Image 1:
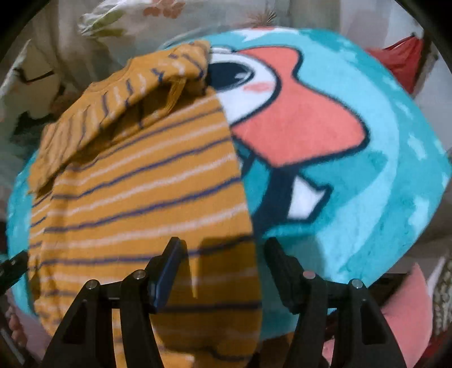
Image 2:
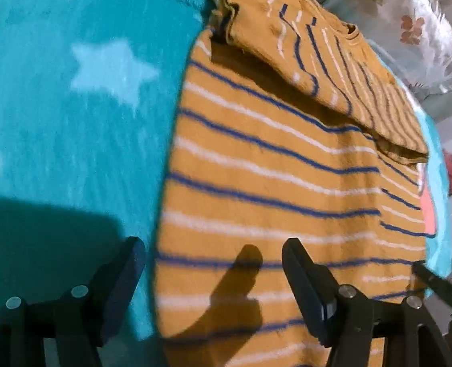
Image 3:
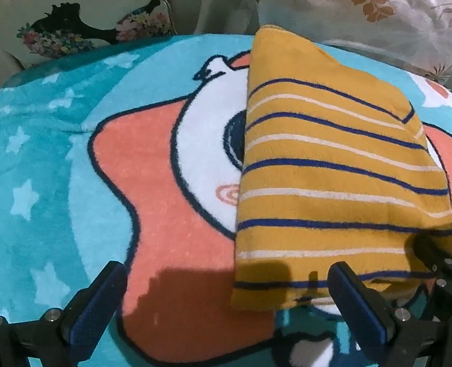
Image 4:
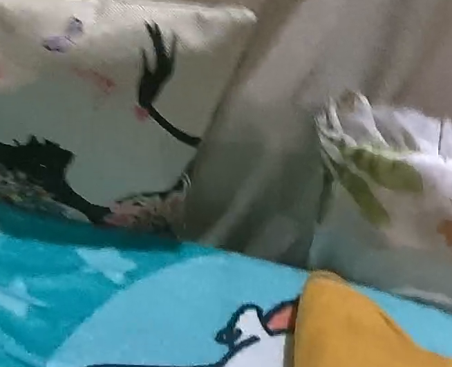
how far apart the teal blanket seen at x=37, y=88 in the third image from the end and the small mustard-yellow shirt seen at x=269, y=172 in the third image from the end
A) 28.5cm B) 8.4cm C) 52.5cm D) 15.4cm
D) 15.4cm
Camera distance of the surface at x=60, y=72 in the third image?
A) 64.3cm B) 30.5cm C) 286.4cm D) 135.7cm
B) 30.5cm
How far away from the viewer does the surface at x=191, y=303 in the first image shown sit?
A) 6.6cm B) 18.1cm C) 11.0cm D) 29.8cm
C) 11.0cm
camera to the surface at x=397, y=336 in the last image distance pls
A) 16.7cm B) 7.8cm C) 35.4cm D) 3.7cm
C) 35.4cm
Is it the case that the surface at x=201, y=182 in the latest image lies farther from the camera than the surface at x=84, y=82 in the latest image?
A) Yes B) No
A) Yes
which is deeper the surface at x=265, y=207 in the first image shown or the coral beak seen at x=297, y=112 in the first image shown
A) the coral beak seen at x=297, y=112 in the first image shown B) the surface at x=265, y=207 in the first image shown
A) the coral beak seen at x=297, y=112 in the first image shown
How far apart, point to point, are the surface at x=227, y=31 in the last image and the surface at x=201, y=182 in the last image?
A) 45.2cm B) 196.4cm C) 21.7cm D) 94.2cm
C) 21.7cm
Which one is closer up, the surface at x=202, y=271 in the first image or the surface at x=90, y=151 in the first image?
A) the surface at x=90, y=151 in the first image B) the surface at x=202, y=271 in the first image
B) the surface at x=202, y=271 in the first image
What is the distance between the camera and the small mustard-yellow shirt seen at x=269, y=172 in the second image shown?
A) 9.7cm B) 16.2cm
B) 16.2cm
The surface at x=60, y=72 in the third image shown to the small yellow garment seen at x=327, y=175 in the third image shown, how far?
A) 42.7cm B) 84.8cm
A) 42.7cm
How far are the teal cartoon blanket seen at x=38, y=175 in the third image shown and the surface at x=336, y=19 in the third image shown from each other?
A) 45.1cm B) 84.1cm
A) 45.1cm
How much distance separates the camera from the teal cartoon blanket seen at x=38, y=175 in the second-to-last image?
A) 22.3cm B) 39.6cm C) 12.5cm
A) 22.3cm
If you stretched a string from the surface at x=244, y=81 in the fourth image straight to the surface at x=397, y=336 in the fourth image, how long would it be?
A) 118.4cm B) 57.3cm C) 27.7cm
C) 27.7cm
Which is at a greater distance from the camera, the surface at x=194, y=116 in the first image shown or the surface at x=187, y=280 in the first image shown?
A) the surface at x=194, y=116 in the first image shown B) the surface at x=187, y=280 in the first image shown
A) the surface at x=194, y=116 in the first image shown
